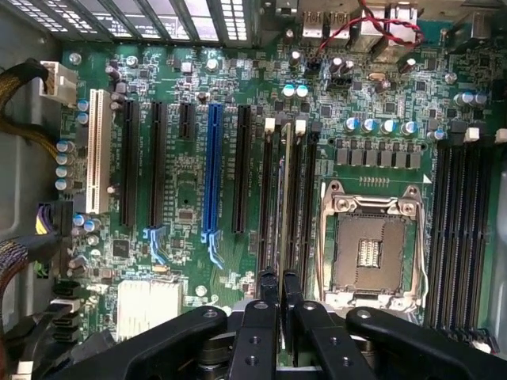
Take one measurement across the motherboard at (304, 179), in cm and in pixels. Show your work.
Actual size ≈ 31.7 cm
Endpoints: (57, 188), (499, 172)
Size in pixels = √((499 − 57)² + (188 − 172)²) = 442 px
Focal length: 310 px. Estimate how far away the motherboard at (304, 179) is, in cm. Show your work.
Depth = focal length × actual size / size in pixels = 310 × 31.7 / 442 = 22.2 cm
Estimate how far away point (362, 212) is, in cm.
22.3
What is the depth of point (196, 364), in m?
0.097
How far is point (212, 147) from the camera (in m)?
0.216
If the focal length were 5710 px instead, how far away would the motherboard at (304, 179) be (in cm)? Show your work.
Depth = focal length × actual size / size in pixels = 5710 × 31.7 / 442 = 409.5 cm
